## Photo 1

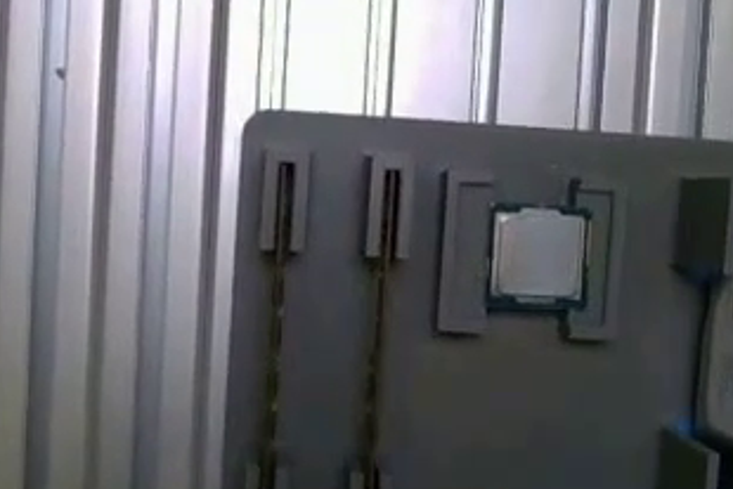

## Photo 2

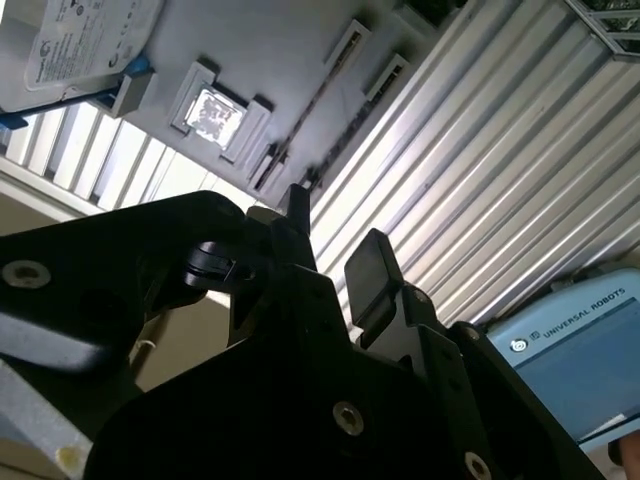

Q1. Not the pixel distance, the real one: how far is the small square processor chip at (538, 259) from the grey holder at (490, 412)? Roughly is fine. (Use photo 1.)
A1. 6 centimeters

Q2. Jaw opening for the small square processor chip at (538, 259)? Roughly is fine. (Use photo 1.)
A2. 3 centimeters

